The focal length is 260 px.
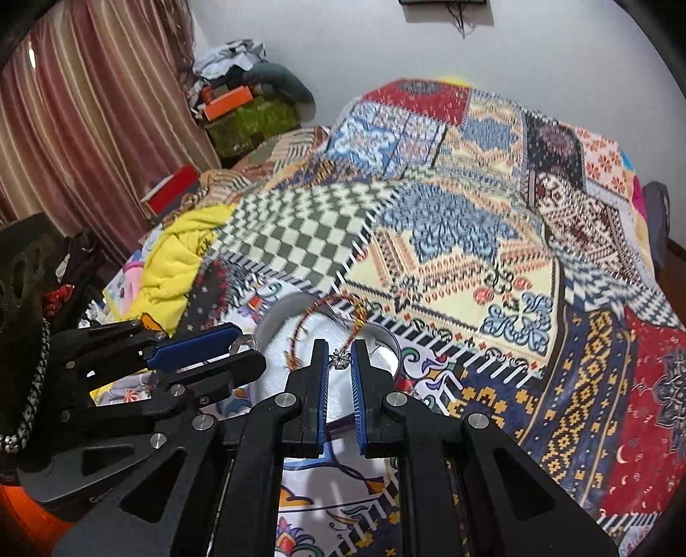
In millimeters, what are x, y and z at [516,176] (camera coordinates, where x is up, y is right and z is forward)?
(191, 323, 362)

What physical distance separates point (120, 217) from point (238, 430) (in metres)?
1.790

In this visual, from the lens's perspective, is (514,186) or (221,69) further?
(221,69)

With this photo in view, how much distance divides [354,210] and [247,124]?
1395mm

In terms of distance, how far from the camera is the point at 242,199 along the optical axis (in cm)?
39.1

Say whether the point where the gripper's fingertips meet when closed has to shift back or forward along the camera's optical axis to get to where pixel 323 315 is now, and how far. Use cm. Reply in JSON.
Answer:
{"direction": "forward", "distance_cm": 6.0}

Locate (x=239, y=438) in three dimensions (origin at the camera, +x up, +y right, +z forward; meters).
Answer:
(-0.045, -0.027, 0.063)

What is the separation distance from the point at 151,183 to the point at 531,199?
1916 mm

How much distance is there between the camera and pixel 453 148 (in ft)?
1.363

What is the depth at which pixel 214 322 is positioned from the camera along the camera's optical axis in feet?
0.755

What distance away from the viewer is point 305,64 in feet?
3.829

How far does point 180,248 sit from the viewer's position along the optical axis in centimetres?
43.6

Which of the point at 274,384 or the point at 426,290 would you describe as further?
the point at 426,290

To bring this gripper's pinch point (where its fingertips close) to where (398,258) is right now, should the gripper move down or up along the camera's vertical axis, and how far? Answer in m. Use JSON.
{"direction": "up", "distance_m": 0.057}

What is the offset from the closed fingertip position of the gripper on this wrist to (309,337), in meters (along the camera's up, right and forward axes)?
(0.000, -0.018, 0.050)

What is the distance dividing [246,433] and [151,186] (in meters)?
1.888

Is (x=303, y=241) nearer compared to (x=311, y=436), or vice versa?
(x=311, y=436)

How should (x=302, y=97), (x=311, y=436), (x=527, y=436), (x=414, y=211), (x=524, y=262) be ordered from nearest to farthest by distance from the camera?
(x=311, y=436) < (x=527, y=436) < (x=524, y=262) < (x=414, y=211) < (x=302, y=97)

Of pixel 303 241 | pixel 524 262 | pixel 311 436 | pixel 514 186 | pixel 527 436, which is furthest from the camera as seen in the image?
pixel 514 186

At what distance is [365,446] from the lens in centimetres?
6.5

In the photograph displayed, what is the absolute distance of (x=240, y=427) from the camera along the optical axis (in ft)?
0.222

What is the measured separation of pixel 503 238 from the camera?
0.187 m

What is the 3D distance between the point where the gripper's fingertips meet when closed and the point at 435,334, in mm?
75

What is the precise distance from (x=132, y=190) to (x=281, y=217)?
165.2 cm

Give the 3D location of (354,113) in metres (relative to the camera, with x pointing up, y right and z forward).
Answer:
(0.362, 0.043, 0.481)

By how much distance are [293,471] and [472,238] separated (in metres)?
0.217

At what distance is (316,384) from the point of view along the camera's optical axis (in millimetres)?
88
